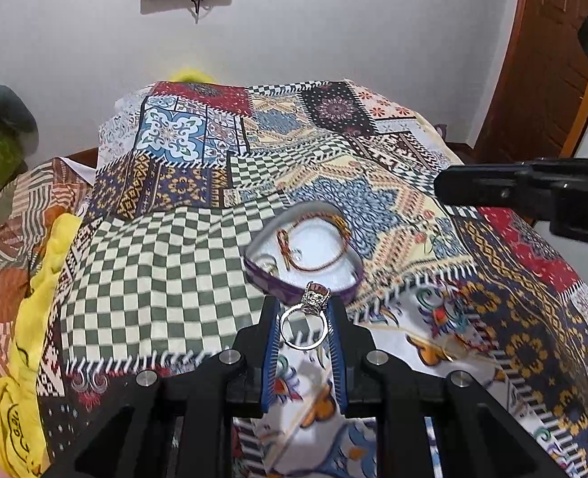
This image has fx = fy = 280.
Operator: Need to know the nearer one: point (x=426, y=218) or point (x=377, y=303). Reply in plain English.
Robot: Of point (x=426, y=218) and point (x=377, y=303), the one in front from the camera's view is point (x=377, y=303).
Operator: how far away is point (x=285, y=234) from point (x=514, y=118)
In millimetres, please. Reply in plain English.
Robot: From point (x=514, y=118) to point (x=285, y=234) it is 2103 millimeters.
Operator: closer one? point (x=377, y=394) / point (x=514, y=118)
Reply in plain English.
Robot: Point (x=377, y=394) and point (x=514, y=118) differ in depth, and the closer of them is point (x=377, y=394).
